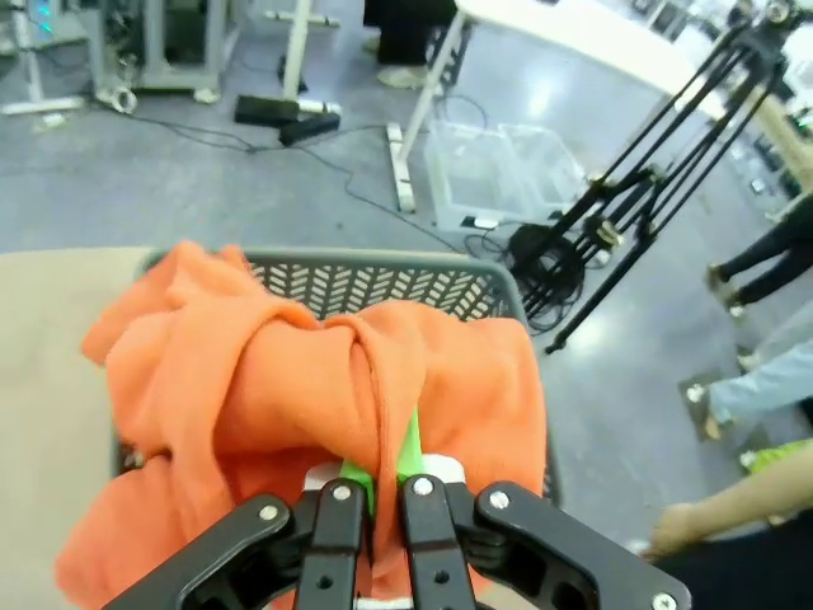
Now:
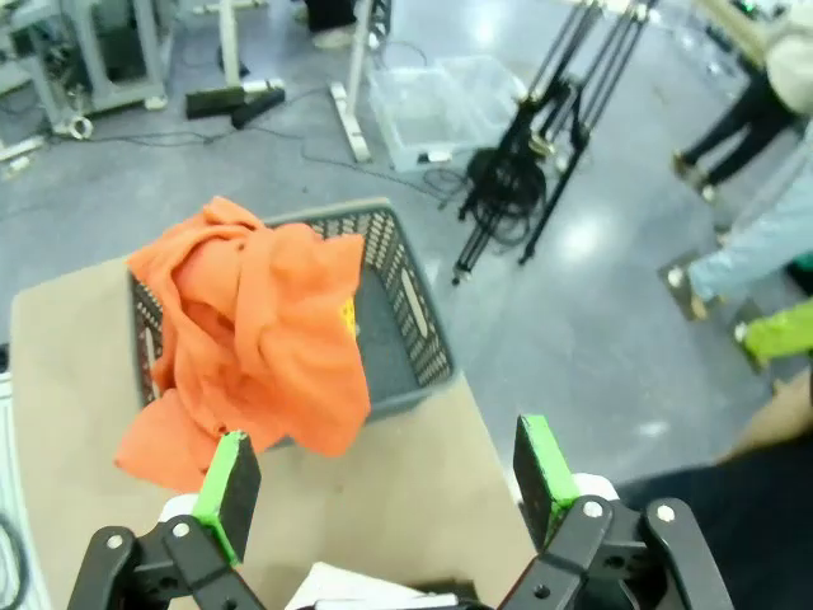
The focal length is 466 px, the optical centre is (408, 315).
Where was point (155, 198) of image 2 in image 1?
[182, 195]
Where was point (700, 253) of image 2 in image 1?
[723, 372]
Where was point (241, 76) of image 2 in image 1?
[299, 92]
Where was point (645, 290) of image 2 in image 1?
[664, 401]
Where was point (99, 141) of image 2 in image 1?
[139, 120]
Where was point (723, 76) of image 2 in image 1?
[763, 195]
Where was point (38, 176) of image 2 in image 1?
[70, 138]
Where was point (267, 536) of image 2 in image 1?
out of view
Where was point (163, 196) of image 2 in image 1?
[190, 194]
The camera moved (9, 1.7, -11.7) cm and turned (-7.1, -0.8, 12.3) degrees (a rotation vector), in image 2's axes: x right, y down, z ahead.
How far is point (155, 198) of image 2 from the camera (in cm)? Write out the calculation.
In image 1: (182, 195)
Lens distortion: too large to triangulate
Depth by eye ≈ 160.3 cm
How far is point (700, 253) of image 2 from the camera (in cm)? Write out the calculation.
In image 1: (723, 372)
Lens distortion: too large to triangulate
Depth by eye ≈ 200.1 cm
